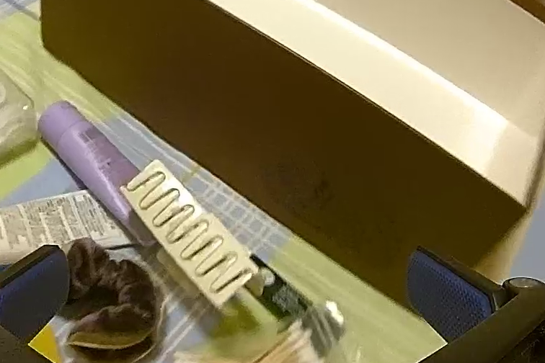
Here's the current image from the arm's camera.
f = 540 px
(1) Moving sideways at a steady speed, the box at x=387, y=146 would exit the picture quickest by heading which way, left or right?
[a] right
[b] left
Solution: [a]
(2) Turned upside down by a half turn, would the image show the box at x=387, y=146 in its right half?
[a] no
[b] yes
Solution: [a]
